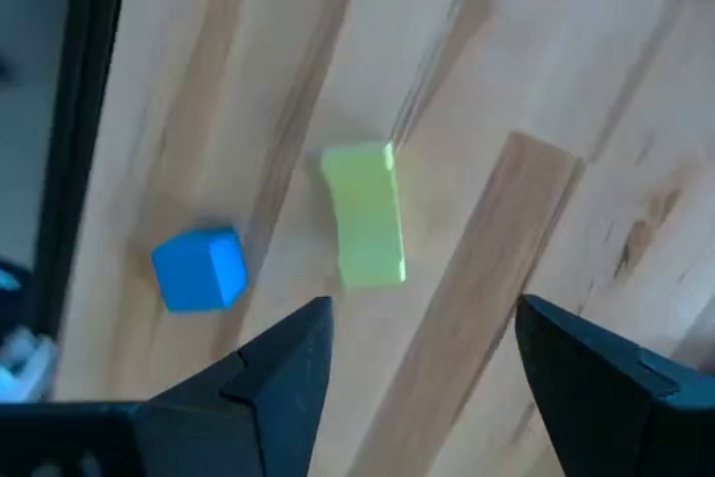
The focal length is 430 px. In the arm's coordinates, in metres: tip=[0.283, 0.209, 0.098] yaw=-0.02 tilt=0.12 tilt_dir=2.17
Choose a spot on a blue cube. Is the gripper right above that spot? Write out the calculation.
Blue cube: pixel (200, 269)
Going straight down, the gripper lands at: (424, 220)
Gap right in the image ≈ -0.100 m
Gap up in the image ≈ -0.017 m
Image right, in the arm's axes = (cos(yaw), sin(yaw)) = (cos(-0.02), sin(-0.02)) = (1.000, -0.020)
Image up, in the arm's axes = (-sin(yaw), cos(yaw)) = (0.020, 1.000)
Move = gap right × image right + gap up × image up = -0.100 × (1.000, -0.020) + (-0.017) × (0.020, 1.000) = (-0.100, -0.015) m
Target = tip + move = (0.283, 0.209) + (-0.100, -0.015) = (0.183, 0.194) m
Length of the move = √((-0.100)² + (-0.015)²) = 0.101 m
Lined up (within 0.02 m)? 0.101 ≥ 0.02, so no
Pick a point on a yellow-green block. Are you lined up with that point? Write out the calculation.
Yellow-green block: pixel (363, 216)
Going straight down, the gripper lands at: (424, 220)
Gap right in the image ≈ -0.027 m
Gap up in the image ≈ 0.006 m
Image right, in the arm's axes = (cos(yaw), sin(yaw)) = (cos(-0.02), sin(-0.02)) = (1.000, -0.020)
Image up, in the arm's axes = (-sin(yaw), cos(yaw)) = (0.020, 1.000)
Move = gap right × image right + gap up × image up = -0.027 × (1.000, -0.020) + 0.006 × (0.020, 1.000) = (-0.027, 0.007) m
Target = tip + move = (0.283, 0.209) + (-0.027, 0.007) = (0.256, 0.216) m
Length of the move = √((-0.027)² + 0.007²) = 0.028 m
Lined up (within 0.02 m)? 0.028 ≥ 0.02, so no
